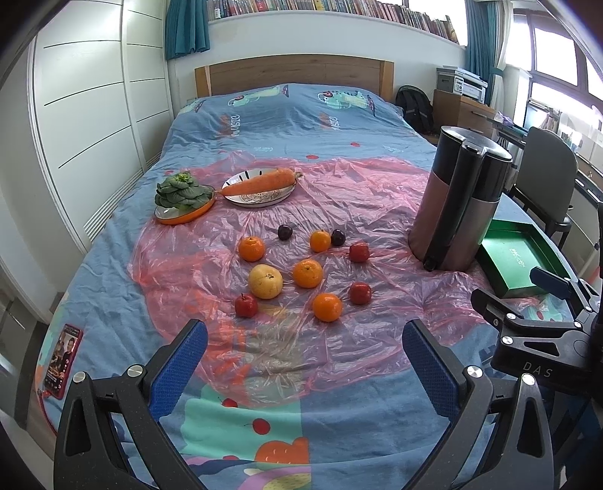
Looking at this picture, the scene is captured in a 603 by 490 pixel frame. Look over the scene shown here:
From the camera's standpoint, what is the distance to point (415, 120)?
4.783ft

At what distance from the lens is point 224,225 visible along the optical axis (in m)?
0.46

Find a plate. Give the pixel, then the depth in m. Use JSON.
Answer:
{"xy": [259, 198], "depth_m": 0.549}

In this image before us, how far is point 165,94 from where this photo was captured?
4.174 ft

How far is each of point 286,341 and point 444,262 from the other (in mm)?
295

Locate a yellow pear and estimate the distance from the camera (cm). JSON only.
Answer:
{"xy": [265, 281], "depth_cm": 32.4}

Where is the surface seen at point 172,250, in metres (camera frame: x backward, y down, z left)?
(-0.403, -0.007, 0.254)

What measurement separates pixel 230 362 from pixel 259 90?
1.45m

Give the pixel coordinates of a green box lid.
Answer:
(514, 259)

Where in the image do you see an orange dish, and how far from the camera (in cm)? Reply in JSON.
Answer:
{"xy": [186, 217], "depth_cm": 47.8}

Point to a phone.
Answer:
(62, 359)

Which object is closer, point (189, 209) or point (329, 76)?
point (189, 209)

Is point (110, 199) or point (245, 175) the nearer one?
point (245, 175)

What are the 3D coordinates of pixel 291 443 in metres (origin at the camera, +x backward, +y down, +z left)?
(-0.189, 0.205, 0.012)

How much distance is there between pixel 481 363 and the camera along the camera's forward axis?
0.23m

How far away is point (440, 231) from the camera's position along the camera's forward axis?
0.903ft

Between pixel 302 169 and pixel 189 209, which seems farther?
pixel 302 169

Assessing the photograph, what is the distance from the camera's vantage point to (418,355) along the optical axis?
0.297 feet

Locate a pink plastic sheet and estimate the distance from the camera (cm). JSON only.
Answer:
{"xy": [339, 210], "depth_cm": 47.3}

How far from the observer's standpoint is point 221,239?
421 millimetres

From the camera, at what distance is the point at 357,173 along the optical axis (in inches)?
23.81

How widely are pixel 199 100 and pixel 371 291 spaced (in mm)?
1563

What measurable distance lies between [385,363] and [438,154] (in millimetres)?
315
